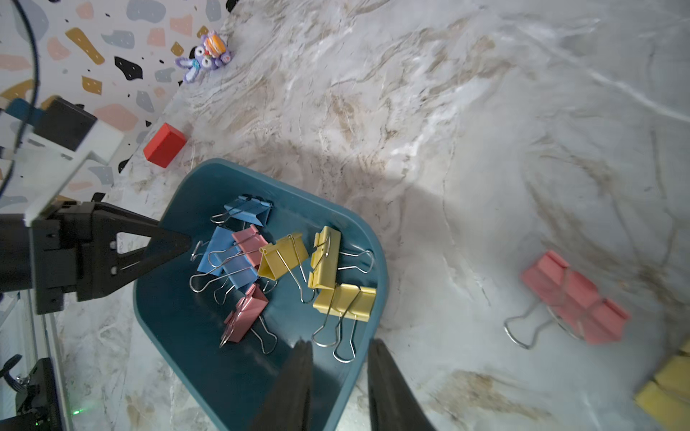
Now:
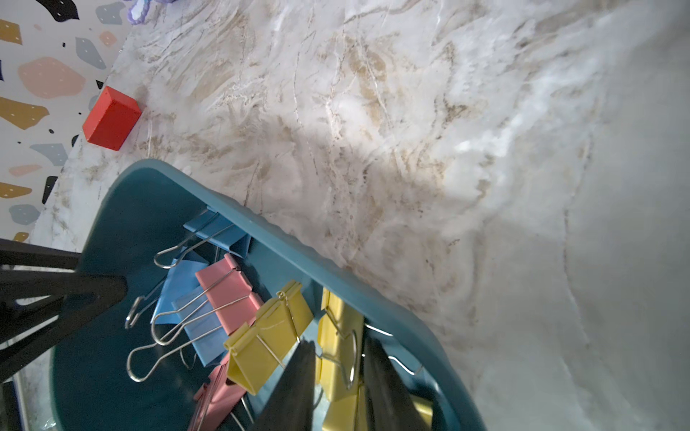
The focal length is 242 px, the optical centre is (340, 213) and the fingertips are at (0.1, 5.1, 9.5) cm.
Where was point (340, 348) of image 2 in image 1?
[325, 259]
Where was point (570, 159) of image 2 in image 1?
[445, 155]
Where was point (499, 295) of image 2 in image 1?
[412, 227]
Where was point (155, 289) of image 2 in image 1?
[204, 246]
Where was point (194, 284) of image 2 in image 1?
[228, 244]
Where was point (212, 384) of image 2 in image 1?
[240, 305]
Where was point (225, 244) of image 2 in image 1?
[253, 213]
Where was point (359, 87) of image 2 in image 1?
[339, 122]
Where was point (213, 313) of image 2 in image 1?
[244, 255]
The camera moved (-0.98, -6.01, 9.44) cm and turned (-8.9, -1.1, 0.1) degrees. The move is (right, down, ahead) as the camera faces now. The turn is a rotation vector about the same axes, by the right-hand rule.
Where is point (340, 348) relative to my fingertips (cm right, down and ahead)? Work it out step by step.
Match in image 1: (325, 259)
Lens distortion: small
Without the rotation = (325, 259) rotated by (8.9, 1.1, -0.1) degrees = (330, 221)
Disparity in y = 221 - 348 = -127 px
Pixels from centre = 221 - 213 = 8 px
Depth = (focal length × move down - pixels from centre × move ahead) / disparity = (242 × (-6.01) - 8 × 9.44) / (-127) = (-1454.42 - 75.52) / (-127) = -1529.94 / (-127) = 12.0 cm
Right of the camera ≈ 0.0 cm
Down from the camera ≈ 6.2 cm
Offset = (right, down, depth) - fingertips = (0.0, 6.2, 12.0) - (0.1, 5.1, 9.5) = (-0.1, 1.1, 2.5) cm
Between the fingers? no
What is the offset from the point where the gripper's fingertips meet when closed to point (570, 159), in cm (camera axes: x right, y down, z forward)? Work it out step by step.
Match in image 1: (445, 155)
Lens distortion: small
Without the rotation = (445, 155) rotated by (8.9, 1.1, -0.1) degrees = (456, 112)
Disparity in x = 456 - 570 = -114 px
Pixels from centre = 456 - 340 = 116 px
Depth = (focal length × move right - pixels from centre × move ahead) / disparity = (242 × (-0.98) - 116 × 9.44) / (-114) = (-237.16 - 1095.04) / (-114) = -1332.2 / (-114) = 11.7 cm
Right of the camera ≈ 11.2 cm
Down from the camera ≈ -2.5 cm
Offset = (right, down, depth) - fingertips = (11.2, -2.5, 11.7) - (0.1, 5.1, 9.5) = (11.1, -7.6, 2.2) cm
Between the fingers? no
